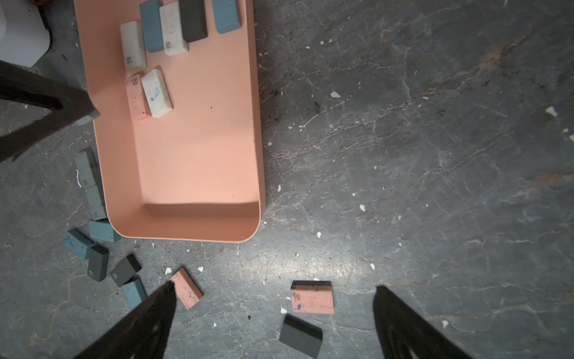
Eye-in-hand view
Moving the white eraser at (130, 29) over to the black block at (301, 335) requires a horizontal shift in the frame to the right.
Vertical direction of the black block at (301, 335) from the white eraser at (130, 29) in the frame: down
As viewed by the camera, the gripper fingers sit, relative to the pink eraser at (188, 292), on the right.
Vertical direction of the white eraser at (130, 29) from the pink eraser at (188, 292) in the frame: up
